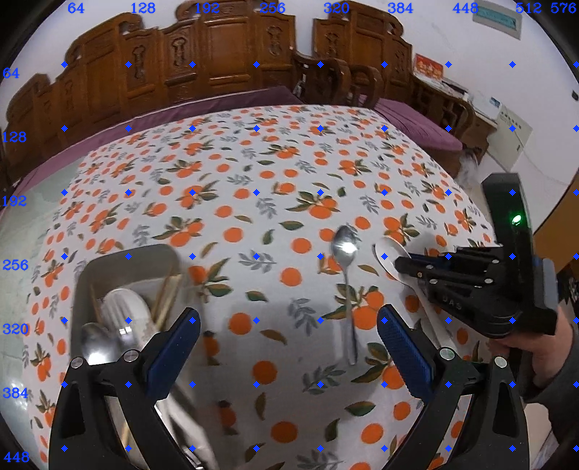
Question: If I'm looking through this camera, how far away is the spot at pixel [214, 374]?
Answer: About 16.0 centimeters.

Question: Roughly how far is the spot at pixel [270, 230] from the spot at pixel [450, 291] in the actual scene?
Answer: About 19.4 centimeters.

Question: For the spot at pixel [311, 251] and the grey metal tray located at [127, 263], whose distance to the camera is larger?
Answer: The spot at pixel [311, 251].

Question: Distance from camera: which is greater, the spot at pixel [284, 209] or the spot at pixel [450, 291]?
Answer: The spot at pixel [284, 209].

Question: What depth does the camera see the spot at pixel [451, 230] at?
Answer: About 27.9 centimeters.

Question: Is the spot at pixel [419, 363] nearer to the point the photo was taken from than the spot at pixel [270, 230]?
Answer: Yep.

